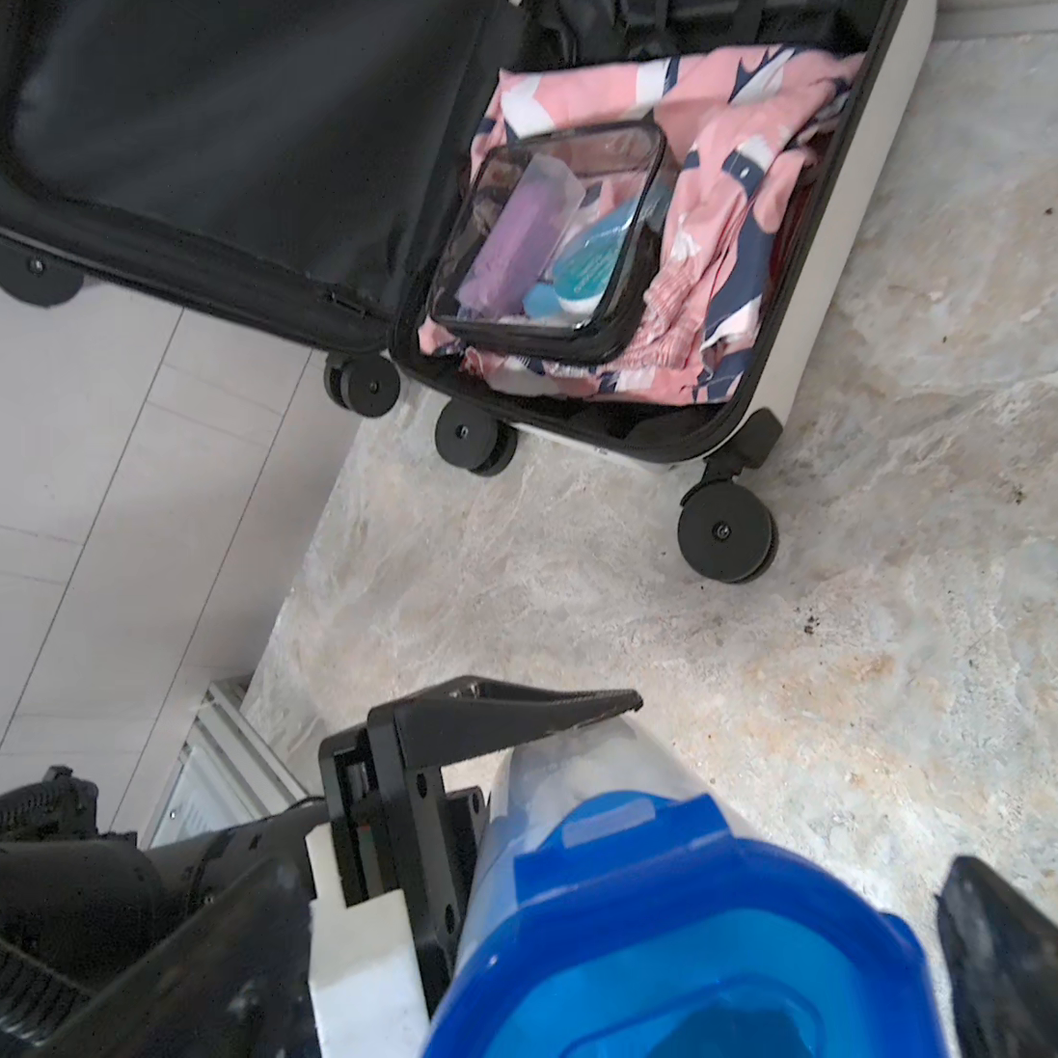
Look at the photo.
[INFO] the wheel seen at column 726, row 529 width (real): 6 cm
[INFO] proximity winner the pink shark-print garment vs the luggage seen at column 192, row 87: the pink shark-print garment
